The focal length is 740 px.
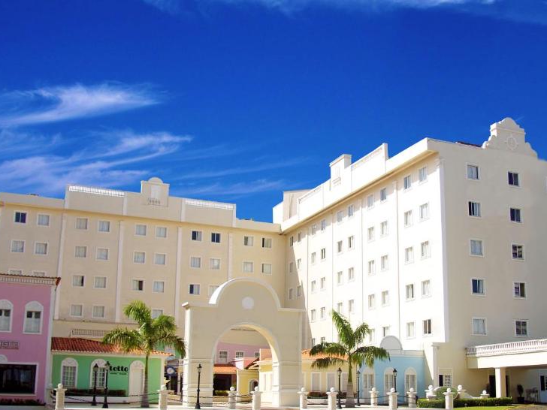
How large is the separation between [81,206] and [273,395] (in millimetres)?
34185

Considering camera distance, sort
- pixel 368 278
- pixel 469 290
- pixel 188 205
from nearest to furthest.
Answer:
pixel 469 290 < pixel 368 278 < pixel 188 205

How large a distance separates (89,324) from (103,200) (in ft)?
40.8

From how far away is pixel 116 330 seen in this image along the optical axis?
49.2 m

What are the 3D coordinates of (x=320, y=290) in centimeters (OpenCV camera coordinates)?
(469, 851, 7352)

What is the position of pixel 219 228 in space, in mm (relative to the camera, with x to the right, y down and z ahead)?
(-5861, 2553, 79779)

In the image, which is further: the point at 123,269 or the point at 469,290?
the point at 123,269

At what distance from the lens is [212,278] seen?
3080 inches

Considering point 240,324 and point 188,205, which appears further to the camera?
point 188,205

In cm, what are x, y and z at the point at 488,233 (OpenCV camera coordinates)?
(1636, 214, 5565)

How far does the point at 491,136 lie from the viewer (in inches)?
2297

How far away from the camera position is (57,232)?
239 feet

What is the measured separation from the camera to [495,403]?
4563 cm

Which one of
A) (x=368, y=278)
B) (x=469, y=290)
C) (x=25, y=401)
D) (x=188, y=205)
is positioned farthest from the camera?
(x=188, y=205)

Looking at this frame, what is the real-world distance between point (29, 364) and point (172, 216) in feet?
106

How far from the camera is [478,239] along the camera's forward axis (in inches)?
2168

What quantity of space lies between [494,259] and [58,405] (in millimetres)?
32925

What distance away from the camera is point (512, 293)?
5491cm

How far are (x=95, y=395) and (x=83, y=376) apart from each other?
3993 millimetres

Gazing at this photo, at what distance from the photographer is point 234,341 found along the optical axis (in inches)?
2984

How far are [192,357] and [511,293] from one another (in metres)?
24.9

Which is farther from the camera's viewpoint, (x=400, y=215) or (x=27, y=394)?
(x=400, y=215)

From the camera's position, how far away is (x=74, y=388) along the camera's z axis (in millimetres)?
48953
